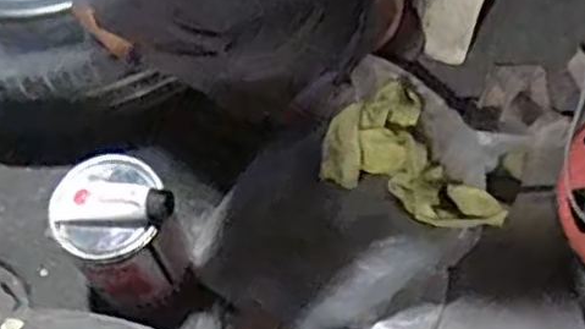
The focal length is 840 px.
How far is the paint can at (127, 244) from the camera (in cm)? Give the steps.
Edge pixels: (73, 166), (173, 293)
Actual size ~ 15.1 cm
Apparent size = sqrt((173 - 73)**2 + (293 - 166)**2) = 162 px
Depth = focal length * actual size / apparent size = 840 * 15.1 / 162 = 78.3 cm
